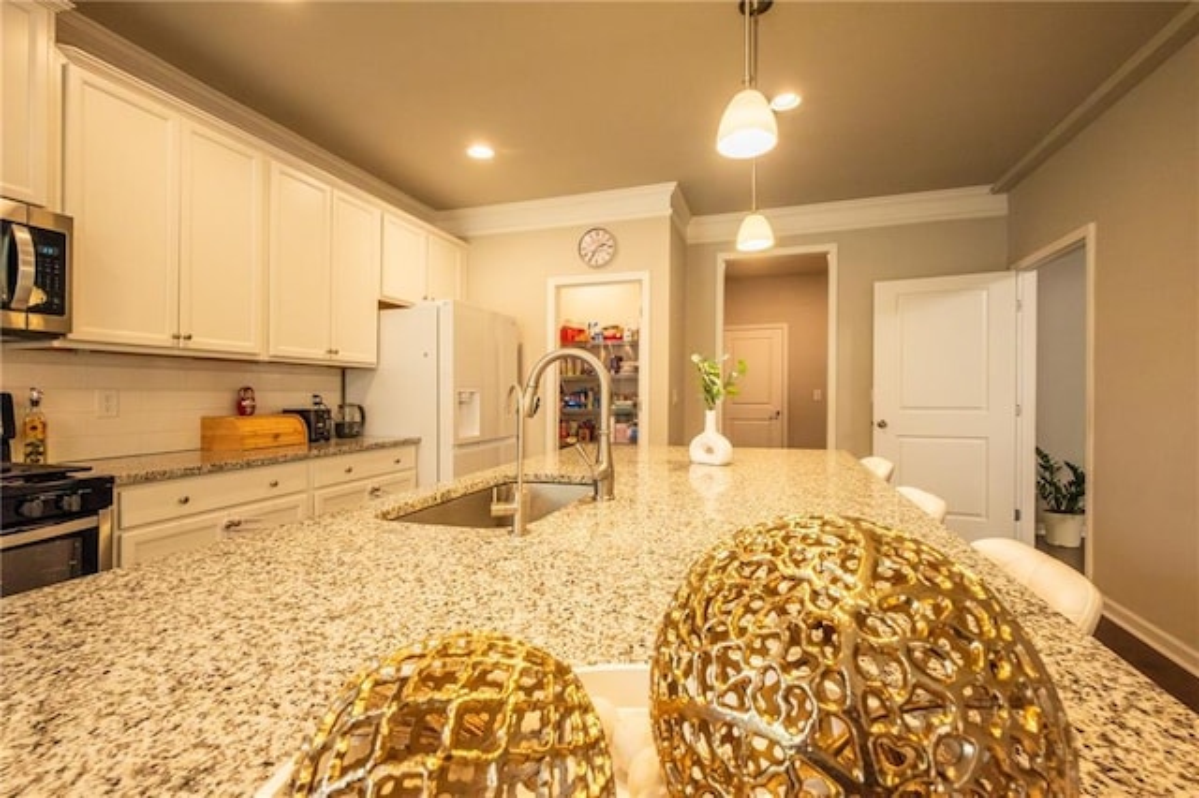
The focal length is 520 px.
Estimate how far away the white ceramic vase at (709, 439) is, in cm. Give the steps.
Endpoints: (711, 409), (711, 466)
Real size ≈ 22.4 cm
Apparent size = 466 - 409 = 57 px
Depth = focal length × real size / apparent size = 520 × 22.4 / 57 = 204.4 cm
